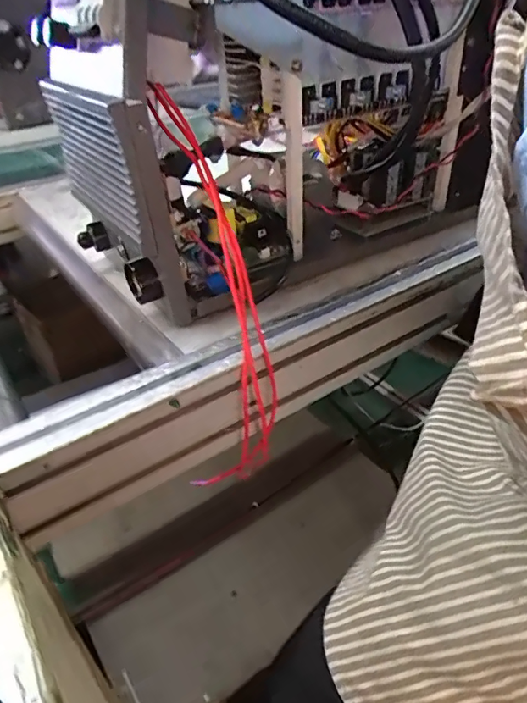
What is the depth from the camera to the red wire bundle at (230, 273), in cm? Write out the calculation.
Opposite edges: (164, 88), (216, 483)
Actual size across the view ≈ 32.0 cm
Apparent size = √((216 - 164)² + (483 - 88)²) = 398 px
Focal length ≈ 490 px
Depth = focal length × actual size / apparent size = 490 × 32.0 / 398 = 39.4 cm
